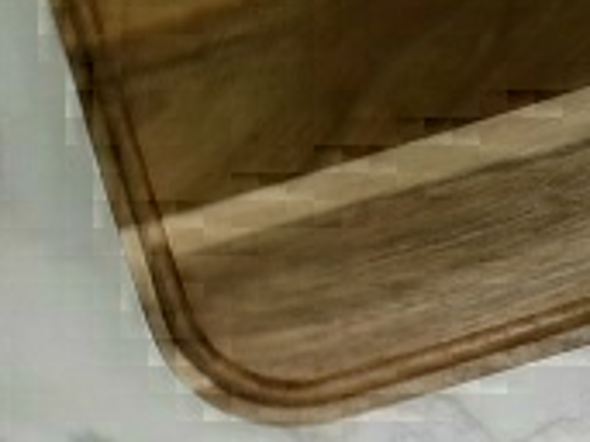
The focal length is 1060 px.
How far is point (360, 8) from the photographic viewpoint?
15.71 inches

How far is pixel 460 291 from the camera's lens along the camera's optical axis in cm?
38.5

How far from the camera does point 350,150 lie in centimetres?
39.5

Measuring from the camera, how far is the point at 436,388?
384 millimetres

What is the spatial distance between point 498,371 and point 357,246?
0.224 feet

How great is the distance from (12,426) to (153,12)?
6.38 inches

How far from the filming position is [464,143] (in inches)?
15.30

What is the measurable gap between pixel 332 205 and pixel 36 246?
0.376ft

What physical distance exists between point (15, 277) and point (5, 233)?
1.8cm

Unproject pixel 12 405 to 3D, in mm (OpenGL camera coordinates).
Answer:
(-103, -68, -419)

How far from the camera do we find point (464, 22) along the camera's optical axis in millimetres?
393

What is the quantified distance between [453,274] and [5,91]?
187mm

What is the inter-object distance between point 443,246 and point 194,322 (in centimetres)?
9.4

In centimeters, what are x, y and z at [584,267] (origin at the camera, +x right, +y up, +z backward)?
(10.5, -1.7, -38.0)

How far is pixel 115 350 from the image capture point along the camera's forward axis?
41.5 cm

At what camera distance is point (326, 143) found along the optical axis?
0.396m

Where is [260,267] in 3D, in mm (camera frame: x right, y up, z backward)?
(-12, -17, -396)

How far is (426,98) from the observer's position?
39.2cm
